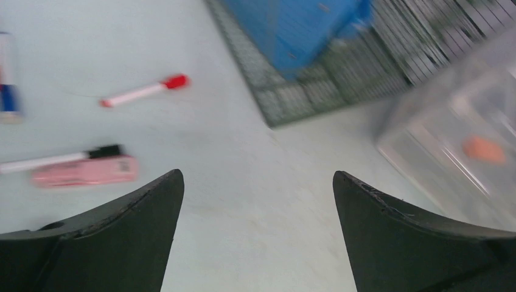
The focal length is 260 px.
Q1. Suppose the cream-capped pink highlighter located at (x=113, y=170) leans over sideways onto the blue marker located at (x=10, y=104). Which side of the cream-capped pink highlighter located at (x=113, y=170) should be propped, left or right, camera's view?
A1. left

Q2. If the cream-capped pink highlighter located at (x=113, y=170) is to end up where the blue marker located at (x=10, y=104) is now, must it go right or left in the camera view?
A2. left

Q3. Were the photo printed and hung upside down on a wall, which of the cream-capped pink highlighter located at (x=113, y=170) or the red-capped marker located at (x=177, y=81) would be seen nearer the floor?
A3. the red-capped marker

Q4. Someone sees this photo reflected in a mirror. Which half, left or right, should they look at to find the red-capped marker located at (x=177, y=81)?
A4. right

